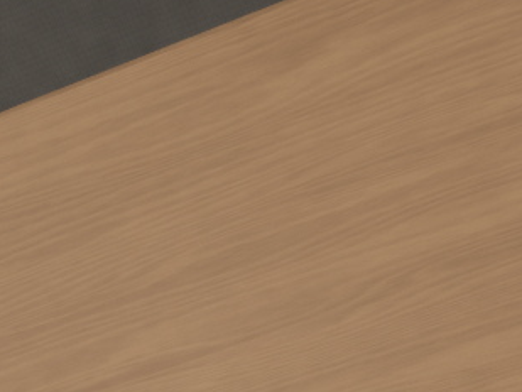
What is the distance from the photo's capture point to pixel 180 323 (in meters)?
0.32

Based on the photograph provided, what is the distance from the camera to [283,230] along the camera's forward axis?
29.5cm

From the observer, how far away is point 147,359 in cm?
32.2

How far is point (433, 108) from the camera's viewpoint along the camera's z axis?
27.1 cm

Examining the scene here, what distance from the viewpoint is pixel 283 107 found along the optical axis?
11.05 inches

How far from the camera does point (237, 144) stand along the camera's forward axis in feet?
0.94

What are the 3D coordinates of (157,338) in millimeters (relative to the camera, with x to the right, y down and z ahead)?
(-48, 68, 319)

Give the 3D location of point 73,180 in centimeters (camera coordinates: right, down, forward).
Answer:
(-8.0, -0.6, 30.3)

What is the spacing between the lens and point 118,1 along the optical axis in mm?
1225

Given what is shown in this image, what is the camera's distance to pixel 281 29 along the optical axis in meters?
0.27

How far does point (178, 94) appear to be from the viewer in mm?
286
